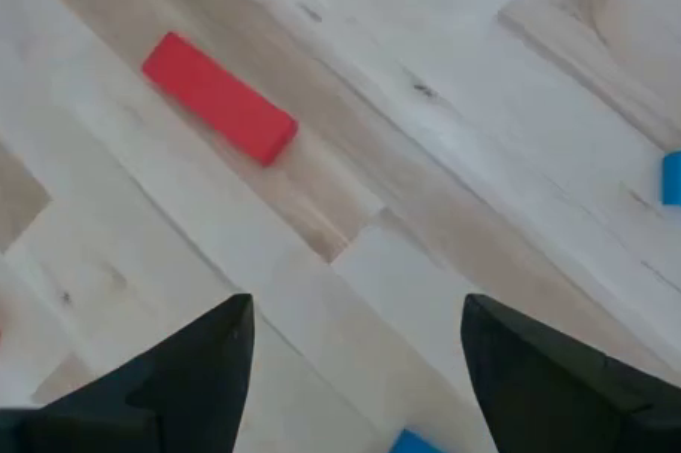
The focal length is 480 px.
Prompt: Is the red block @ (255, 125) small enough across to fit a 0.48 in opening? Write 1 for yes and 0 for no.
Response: 0

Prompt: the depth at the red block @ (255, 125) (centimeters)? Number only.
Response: 25.8

